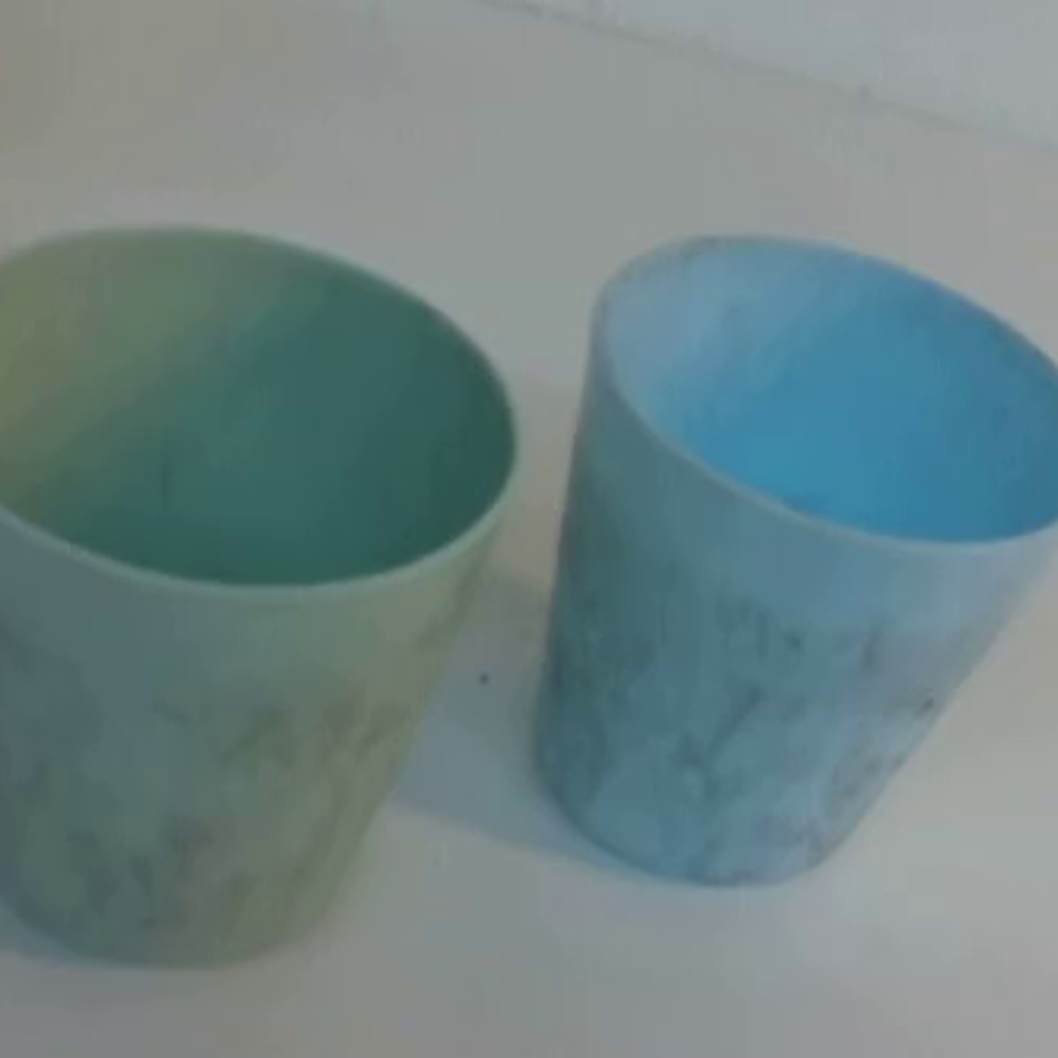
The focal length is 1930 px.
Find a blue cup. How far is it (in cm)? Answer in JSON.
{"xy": [823, 597], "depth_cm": 26.6}
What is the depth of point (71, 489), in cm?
28.3
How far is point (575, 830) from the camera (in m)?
0.33
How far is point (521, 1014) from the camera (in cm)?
29.8
